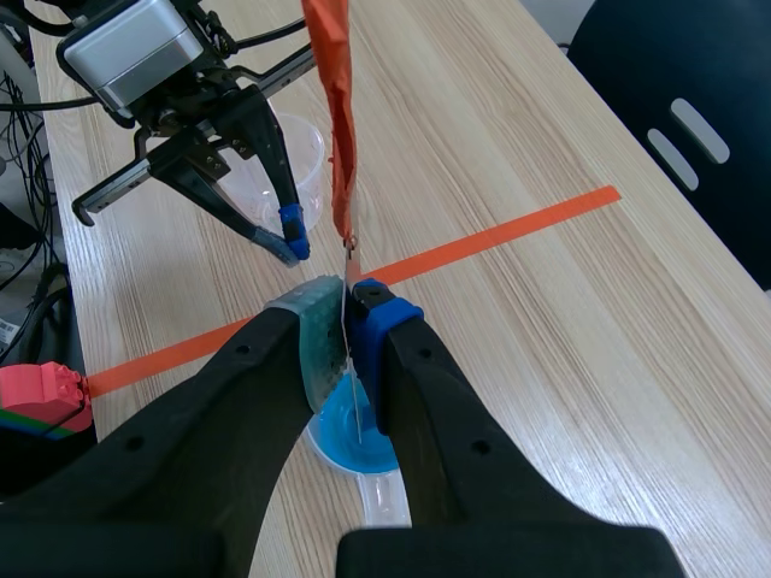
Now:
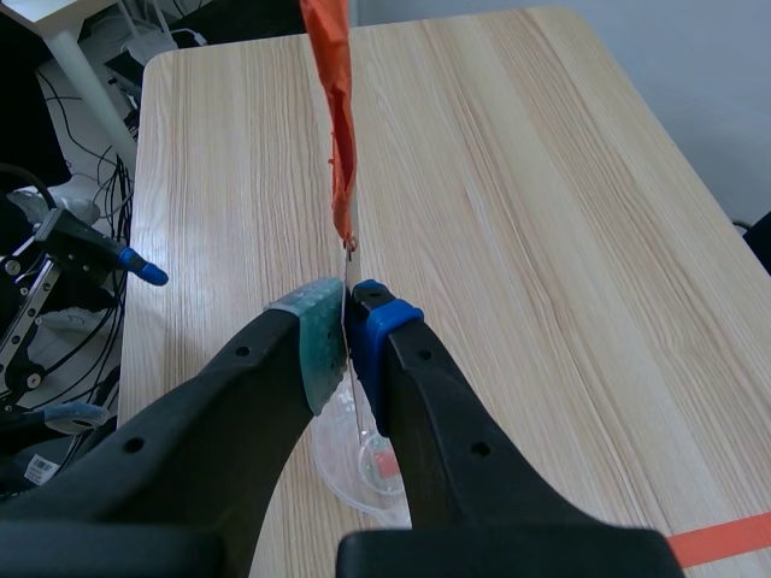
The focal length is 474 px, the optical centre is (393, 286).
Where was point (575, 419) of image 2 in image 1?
[427, 171]
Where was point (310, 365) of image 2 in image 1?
on the gripper
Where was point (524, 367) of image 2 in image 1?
[386, 145]
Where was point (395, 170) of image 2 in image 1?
[268, 24]
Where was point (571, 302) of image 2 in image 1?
[420, 98]
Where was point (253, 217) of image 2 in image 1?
hidden
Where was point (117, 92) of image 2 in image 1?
out of view
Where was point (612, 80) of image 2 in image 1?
out of view
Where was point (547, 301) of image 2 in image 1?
[401, 99]
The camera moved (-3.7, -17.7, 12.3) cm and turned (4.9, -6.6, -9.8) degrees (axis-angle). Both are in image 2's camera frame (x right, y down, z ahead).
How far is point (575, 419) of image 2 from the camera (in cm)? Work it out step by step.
In image 1: (427, 171)
Lens distortion: small
Corrected for the turn = (427, 171) rotated by (-4.9, 6.6, 9.8) degrees = (497, 223)
Disparity in y = 223 - 419 = -196 px
Pixels from centre = 223 - 286 = -63 px
Depth = (focal length * move down - pixels from centre * move ahead) / disparity = (474 * (-17.7) - (-63) * 12.3) / (-196) = (-8389.8 - (-774.9)) / (-196) = -7614.9 / (-196) = 38.9 cm
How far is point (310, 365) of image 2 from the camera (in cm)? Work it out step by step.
In image 1: it moves with the camera, so can't triangulate
Depth ~ 10.7 cm
